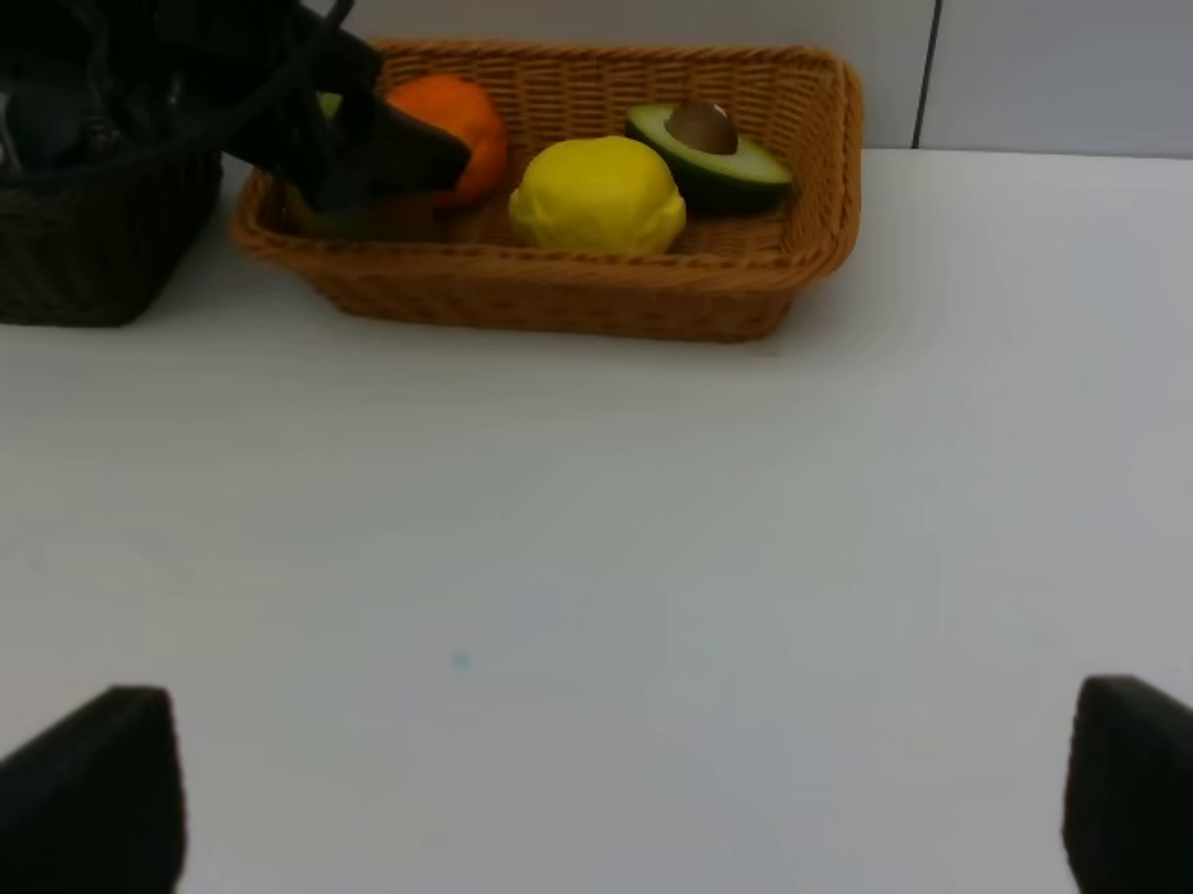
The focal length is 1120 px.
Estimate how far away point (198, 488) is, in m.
0.508
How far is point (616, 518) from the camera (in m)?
0.481
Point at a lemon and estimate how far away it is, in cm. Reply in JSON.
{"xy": [603, 194], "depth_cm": 53.0}
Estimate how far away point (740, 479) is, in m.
0.492
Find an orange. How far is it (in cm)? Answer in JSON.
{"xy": [457, 107], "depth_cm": 58.5}
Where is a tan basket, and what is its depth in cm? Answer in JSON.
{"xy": [727, 284], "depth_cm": 48.7}
